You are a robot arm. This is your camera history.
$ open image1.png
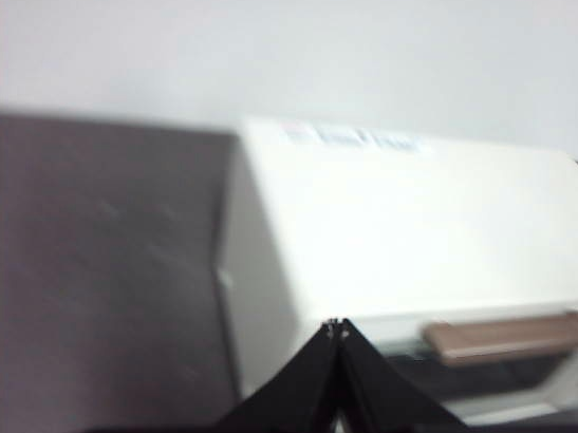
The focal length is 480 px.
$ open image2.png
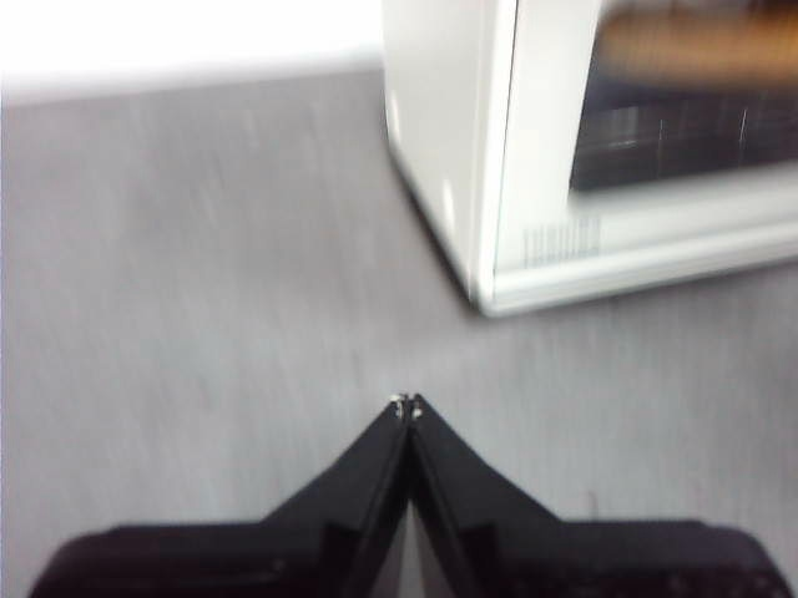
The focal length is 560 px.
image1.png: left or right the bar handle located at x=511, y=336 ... right
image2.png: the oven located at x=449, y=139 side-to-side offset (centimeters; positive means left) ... -1.9
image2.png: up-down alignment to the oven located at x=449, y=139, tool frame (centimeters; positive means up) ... 4.8
